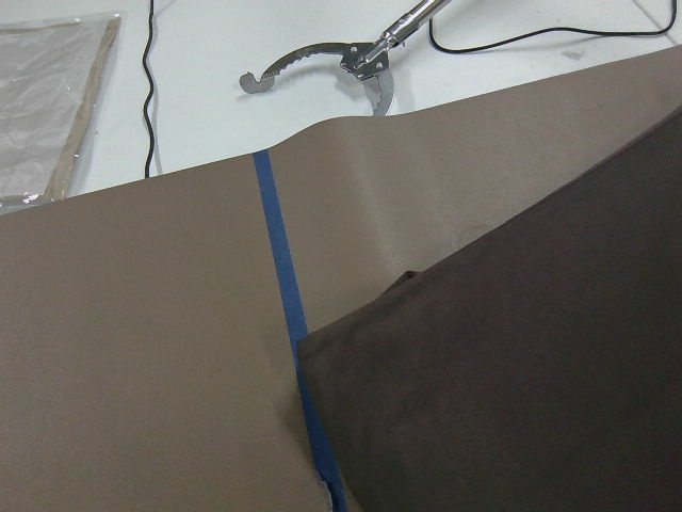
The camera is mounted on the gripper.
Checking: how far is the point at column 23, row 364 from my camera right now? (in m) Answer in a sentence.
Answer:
The depth of the point at column 23, row 364 is 0.263 m.
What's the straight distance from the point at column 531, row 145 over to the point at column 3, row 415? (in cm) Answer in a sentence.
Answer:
Measured point to point, the point at column 531, row 145 and the point at column 3, row 415 are 32.7 cm apart.
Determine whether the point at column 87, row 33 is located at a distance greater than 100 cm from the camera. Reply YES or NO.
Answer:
NO
